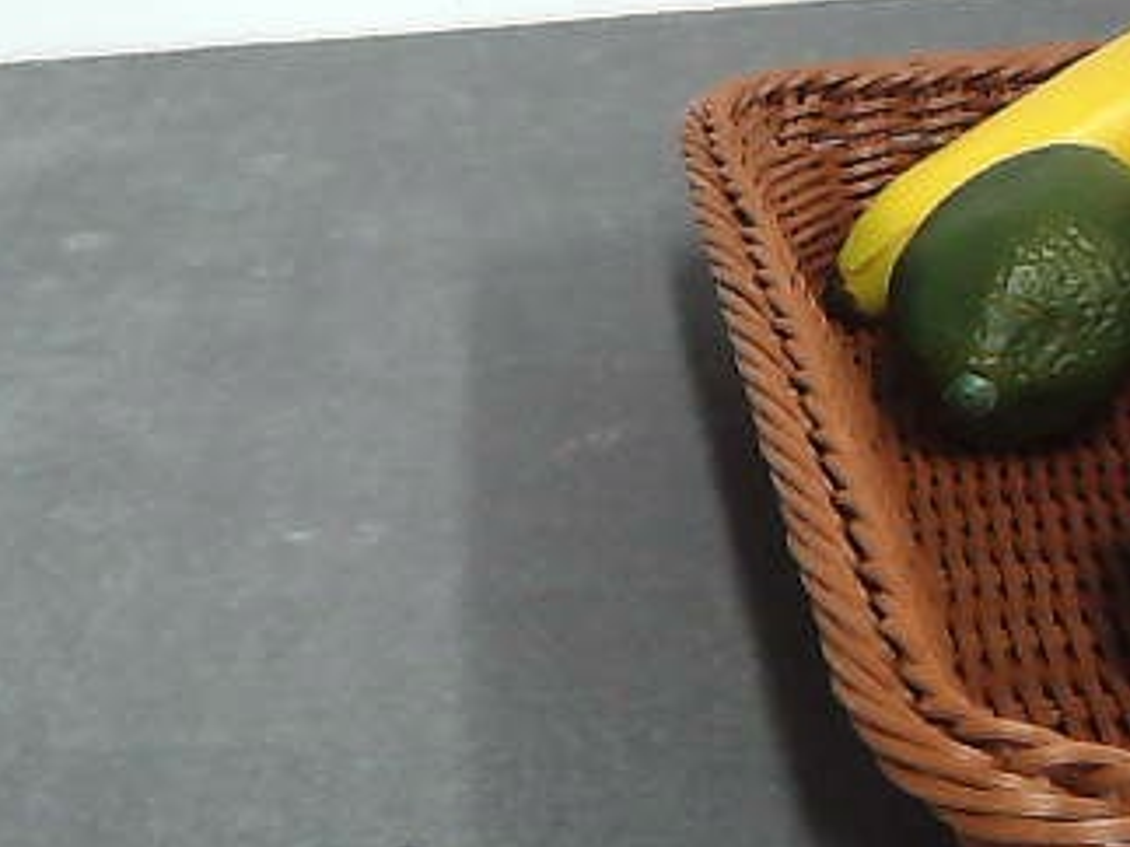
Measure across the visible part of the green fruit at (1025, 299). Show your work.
True size: about 6.9 cm
Edges: (942, 416), (1121, 166)
Size in pixels = sqrt((1121 - 942)^2 + (416 - 166)^2) = 307 px
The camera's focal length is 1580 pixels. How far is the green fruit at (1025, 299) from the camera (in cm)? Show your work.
Distance from the camera = focal length * true size / size in pixels = 1580 * 6.9 / 307 = 35.5 cm
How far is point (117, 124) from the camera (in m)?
0.649
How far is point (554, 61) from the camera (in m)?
0.659
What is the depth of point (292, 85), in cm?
66.5
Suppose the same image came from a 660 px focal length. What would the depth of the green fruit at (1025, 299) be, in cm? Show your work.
Distance from the camera = focal length * true size / size in pixels = 660 * 6.9 / 307 = 14.8 cm
